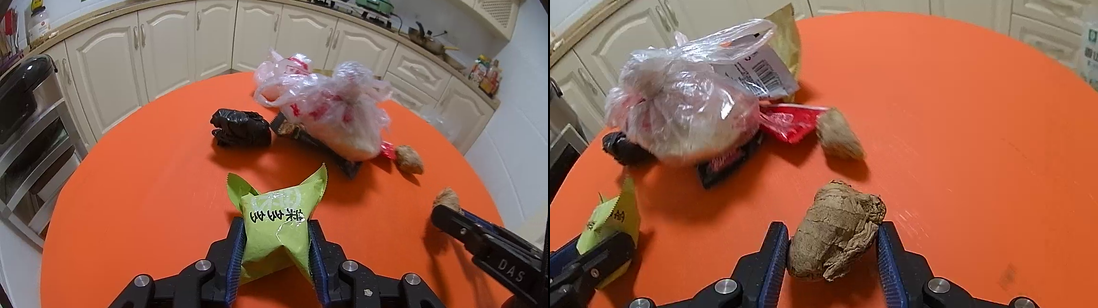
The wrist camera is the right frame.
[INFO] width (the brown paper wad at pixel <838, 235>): 2.8 cm
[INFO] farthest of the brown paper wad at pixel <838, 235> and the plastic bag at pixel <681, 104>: The plastic bag
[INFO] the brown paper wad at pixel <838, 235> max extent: 4.0 cm
